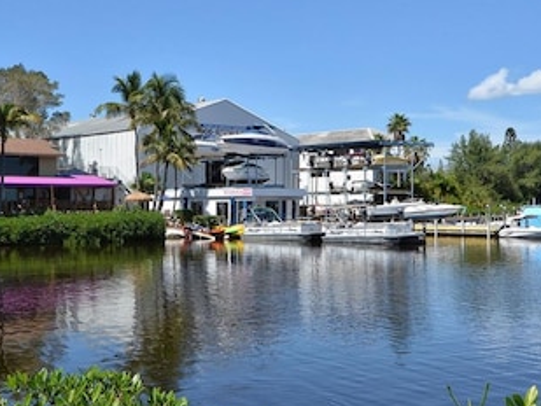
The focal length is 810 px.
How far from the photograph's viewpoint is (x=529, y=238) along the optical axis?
6006 cm

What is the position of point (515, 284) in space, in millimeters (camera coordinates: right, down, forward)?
(9319, 3078, 31843)

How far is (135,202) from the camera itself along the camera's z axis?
64508mm

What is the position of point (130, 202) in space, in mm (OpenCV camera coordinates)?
(-11242, -68, 64355)

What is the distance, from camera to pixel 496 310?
81.2ft

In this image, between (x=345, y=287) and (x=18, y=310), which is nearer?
(x=18, y=310)

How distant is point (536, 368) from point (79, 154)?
63.1 m

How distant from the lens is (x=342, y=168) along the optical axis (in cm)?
7418

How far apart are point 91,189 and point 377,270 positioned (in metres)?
36.0

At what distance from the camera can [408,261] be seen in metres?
42.5

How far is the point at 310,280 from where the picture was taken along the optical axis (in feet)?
109

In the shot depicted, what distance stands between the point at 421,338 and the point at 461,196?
6344 centimetres

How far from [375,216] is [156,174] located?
1836cm

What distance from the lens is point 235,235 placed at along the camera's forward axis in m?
57.4

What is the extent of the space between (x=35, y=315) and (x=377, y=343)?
9830 millimetres

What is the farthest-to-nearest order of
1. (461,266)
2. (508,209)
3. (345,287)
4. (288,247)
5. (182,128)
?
1. (508,209)
2. (182,128)
3. (288,247)
4. (461,266)
5. (345,287)

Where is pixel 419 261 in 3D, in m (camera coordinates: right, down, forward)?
(7.62, 2.99, 42.51)

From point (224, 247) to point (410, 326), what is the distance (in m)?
31.5

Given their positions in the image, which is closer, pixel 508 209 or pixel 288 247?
pixel 288 247

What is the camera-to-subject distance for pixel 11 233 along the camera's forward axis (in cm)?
4432

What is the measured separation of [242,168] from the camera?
66.2 metres

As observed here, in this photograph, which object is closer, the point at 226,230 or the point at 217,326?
the point at 217,326

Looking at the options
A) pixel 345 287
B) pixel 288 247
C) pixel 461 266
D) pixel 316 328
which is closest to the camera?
pixel 316 328
